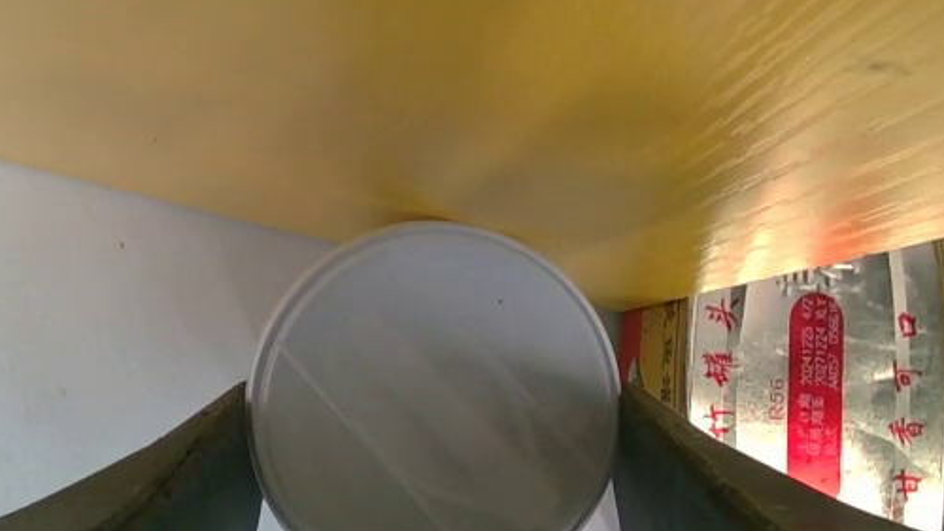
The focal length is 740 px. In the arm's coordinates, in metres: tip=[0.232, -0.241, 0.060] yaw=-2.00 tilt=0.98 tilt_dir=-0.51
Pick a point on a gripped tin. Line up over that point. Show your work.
Gripped tin: pixel (433, 405)
Spot straight below the gripper: (438, 404)
Error right in the picture ≈ -0.002 m
Error up in the picture ≈ 0.000 m
Picture right, in the arm's axes = (cos(yaw), sin(yaw)) = (cos(-2.00), sin(-2.00)) = (-0.416, -0.909)
Picture up, in the arm's axes = (-sin(yaw), cos(yaw)) = (0.909, -0.416)
Move = error right × picture right + error up × picture up = -0.002 × (-0.416, -0.909) + 0.000 × (0.909, -0.416) = (0.001, 0.002) m
New position = tip + move = (0.232, -0.241) + (0.001, 0.002) = (0.233, -0.239) m
Length of the move = √(0.001² + 0.002²) = 0.002 m
Lined up to begin with (within 0.02 m)? 0.002 < 0.02, so yes
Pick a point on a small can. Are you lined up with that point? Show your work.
Small can: pixel (831, 369)
Spot straight below the gripper: (438, 404)
Error right in the picture ≈ 0.094 m
Error up in the picture ≈ 0.007 m
Picture right, in the arm's axes = (cos(yaw), sin(yaw)) = (cos(-2.00), sin(-2.00)) = (-0.416, -0.909)
Picture up, in the arm's axes = (-sin(yaw), cos(yaw)) = (0.909, -0.416)
Move = error right × picture right + error up × picture up = 0.094 × (-0.416, -0.909) + 0.007 × (0.909, -0.416) = (-0.033, -0.088) m
New position = tip + move = (0.232, -0.241) + (-0.033, -0.088) = (0.199, -0.329) m
Length of the move = √((-0.033)² + (-0.088)²) = 0.094 m
Lined up (within 0.02 m)? 0.094 ≥ 0.02, so no
